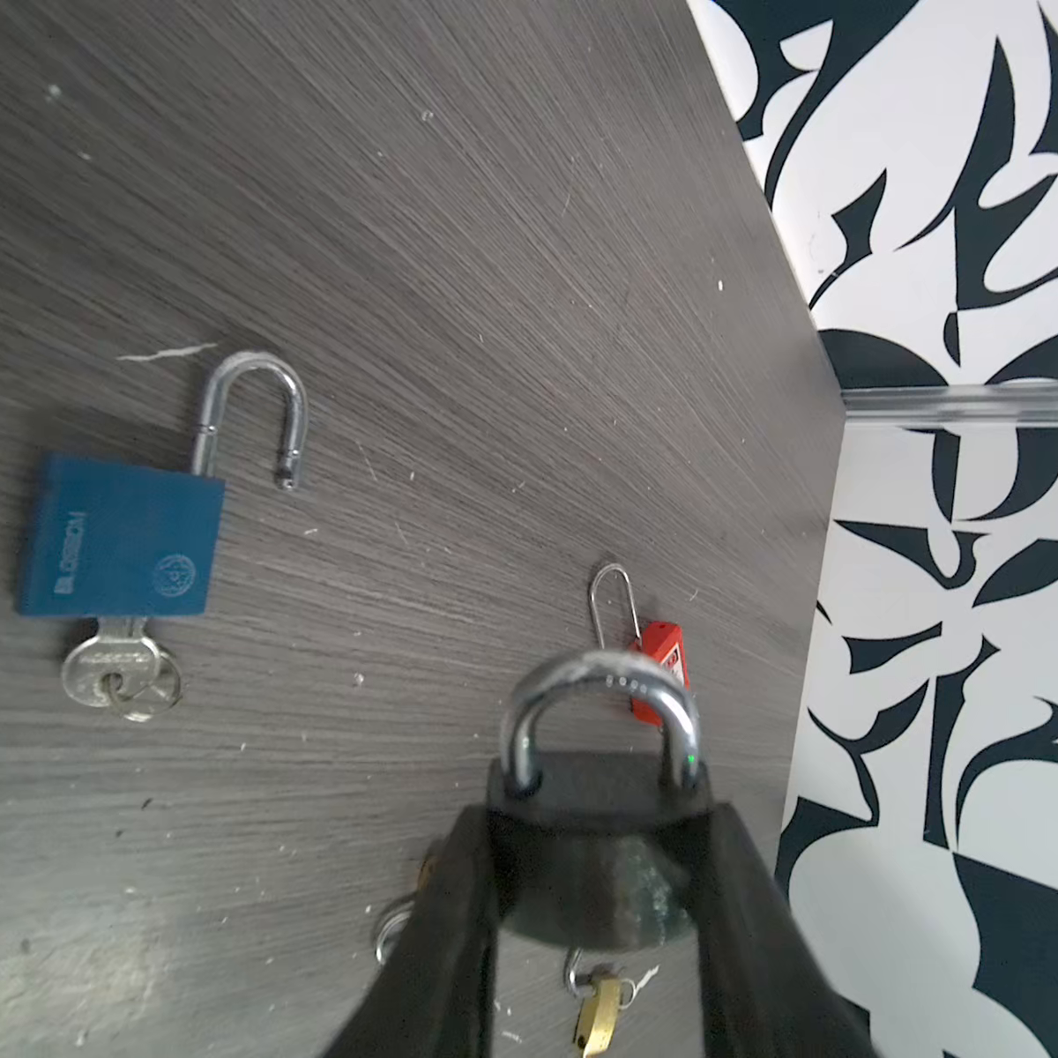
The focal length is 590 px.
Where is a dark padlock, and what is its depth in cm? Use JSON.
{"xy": [584, 813], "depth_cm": 8.2}
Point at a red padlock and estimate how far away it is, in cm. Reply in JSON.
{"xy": [667, 637], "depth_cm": 36.3}
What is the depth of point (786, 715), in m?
0.632
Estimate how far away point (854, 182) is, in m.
0.514
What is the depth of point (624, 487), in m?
0.347
